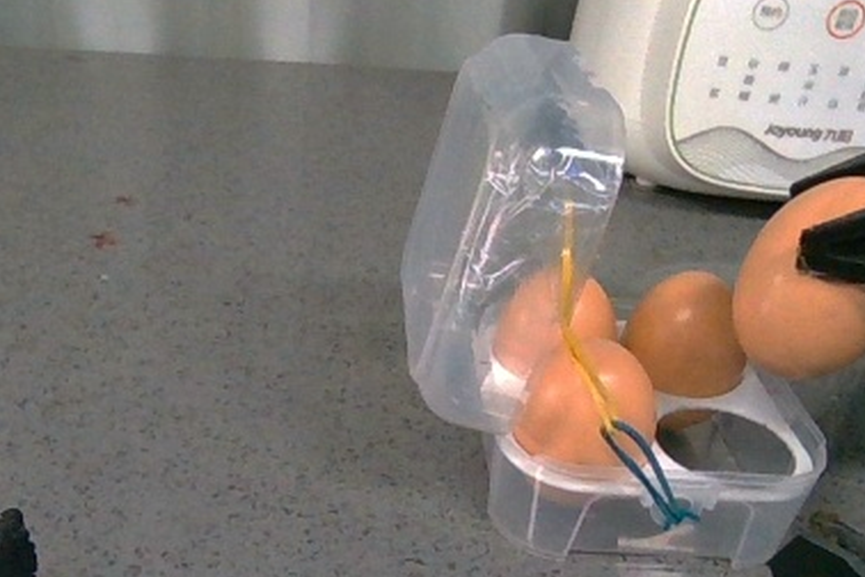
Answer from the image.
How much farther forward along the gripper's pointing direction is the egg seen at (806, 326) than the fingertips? Around 13.0 centimetres
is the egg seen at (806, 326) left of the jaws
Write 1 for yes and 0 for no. 0
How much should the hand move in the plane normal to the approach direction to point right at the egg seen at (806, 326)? Right 11.7 centimetres; down 4.3 centimetres
